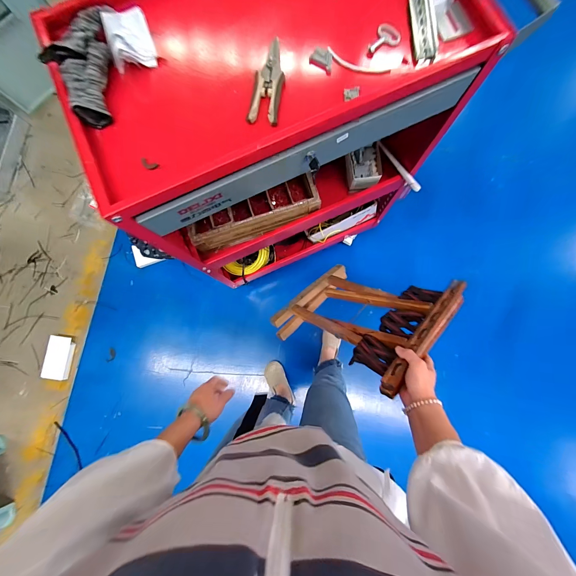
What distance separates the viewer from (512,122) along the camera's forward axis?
52.99 inches

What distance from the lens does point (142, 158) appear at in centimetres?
46.3

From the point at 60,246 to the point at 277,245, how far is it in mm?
1113

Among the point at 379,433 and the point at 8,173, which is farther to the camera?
the point at 8,173

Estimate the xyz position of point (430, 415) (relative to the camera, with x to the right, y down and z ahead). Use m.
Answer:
(0.220, 0.197, 0.425)

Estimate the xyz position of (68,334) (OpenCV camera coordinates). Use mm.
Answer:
(-1001, 212, 1250)

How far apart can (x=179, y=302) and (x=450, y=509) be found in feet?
4.217

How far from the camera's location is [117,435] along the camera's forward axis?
1227mm

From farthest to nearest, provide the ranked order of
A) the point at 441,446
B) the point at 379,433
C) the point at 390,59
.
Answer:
the point at 379,433 > the point at 390,59 > the point at 441,446

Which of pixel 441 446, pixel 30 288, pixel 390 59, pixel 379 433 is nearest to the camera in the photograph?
pixel 441 446

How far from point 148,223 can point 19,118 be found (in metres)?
1.658

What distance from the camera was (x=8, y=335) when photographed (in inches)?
50.18

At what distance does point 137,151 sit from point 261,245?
20.15 inches

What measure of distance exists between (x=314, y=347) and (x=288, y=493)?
39.90 inches

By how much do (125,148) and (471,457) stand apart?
699 millimetres

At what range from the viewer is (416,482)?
35.1cm

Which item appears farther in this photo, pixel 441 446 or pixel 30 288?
pixel 30 288

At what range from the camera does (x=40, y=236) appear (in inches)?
54.06

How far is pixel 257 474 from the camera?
0.827 ft

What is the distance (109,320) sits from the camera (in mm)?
1317

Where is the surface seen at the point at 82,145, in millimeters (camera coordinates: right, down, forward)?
(-336, -234, 449)

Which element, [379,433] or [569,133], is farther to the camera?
[569,133]

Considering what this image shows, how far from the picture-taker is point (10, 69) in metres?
1.271
